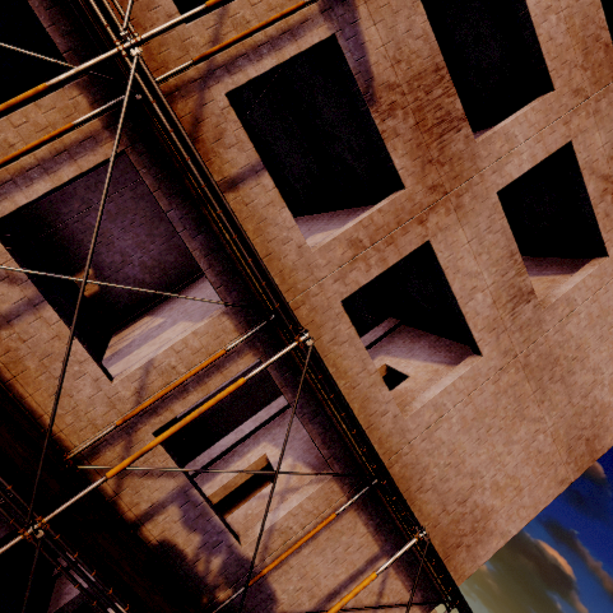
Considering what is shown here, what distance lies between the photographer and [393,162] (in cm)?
760

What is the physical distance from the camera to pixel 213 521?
7.37 m

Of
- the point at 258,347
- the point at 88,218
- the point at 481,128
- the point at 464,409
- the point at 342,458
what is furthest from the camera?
the point at 88,218

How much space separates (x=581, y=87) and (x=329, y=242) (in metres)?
6.53

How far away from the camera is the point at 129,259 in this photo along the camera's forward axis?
13.4m

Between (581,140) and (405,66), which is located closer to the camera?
(405,66)

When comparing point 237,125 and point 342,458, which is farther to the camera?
point 342,458

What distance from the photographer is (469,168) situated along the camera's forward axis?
8.20m

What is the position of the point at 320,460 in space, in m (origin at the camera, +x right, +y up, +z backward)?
(0.29, -3.47, -9.31)

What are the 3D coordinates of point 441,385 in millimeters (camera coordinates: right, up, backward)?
(2827, -1662, -8903)

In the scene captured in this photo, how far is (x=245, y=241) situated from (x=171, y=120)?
5.72 feet

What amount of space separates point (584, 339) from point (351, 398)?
6.07 m

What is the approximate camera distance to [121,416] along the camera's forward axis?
650 cm

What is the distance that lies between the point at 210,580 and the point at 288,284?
5.65m

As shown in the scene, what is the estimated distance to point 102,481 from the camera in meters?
4.85

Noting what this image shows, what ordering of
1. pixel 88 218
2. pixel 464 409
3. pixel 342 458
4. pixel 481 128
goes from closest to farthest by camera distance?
pixel 342 458, pixel 464 409, pixel 481 128, pixel 88 218

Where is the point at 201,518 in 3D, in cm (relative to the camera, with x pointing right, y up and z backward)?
(-190, -379, -728)

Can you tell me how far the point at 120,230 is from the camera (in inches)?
520

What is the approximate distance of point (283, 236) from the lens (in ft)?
23.1

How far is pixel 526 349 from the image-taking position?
9470 millimetres

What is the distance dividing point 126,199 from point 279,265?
8.68 m

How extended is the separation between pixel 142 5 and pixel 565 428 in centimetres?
1215

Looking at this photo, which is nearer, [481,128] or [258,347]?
[258,347]
